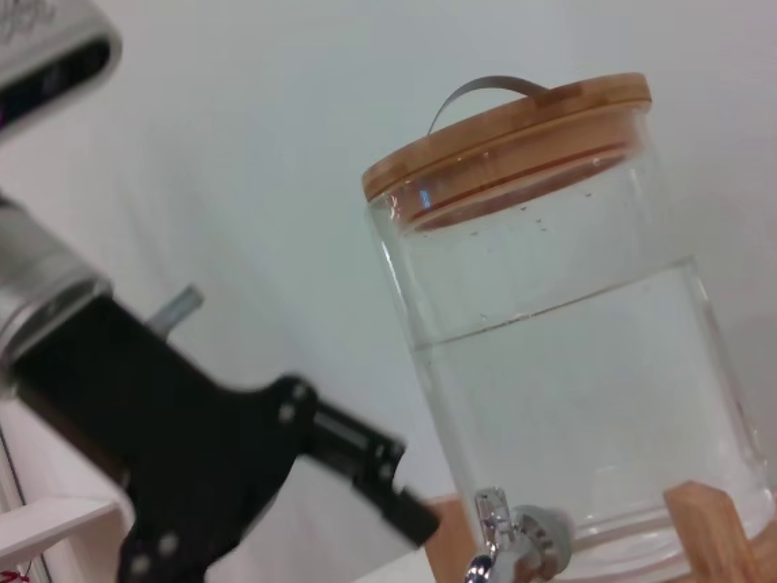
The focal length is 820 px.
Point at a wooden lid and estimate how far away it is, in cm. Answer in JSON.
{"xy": [541, 112], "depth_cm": 35.1}
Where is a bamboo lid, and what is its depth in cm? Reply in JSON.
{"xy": [539, 140], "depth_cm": 35.3}
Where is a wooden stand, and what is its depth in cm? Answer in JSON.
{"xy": [720, 555], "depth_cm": 32.9}
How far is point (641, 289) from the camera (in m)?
0.365
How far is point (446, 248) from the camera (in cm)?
38.2
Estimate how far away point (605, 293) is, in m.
0.365
